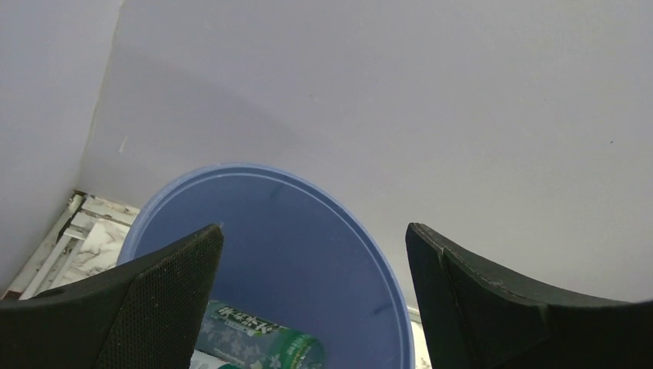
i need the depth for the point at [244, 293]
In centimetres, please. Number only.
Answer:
40.2
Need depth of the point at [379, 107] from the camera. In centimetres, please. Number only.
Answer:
41.7
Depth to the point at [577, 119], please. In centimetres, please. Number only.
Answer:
42.8
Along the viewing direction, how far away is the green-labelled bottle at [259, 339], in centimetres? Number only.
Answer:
32.9
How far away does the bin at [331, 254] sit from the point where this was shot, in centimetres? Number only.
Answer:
36.7
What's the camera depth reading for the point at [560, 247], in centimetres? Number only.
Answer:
62.7
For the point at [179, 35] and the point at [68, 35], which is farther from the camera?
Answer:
point at [179, 35]
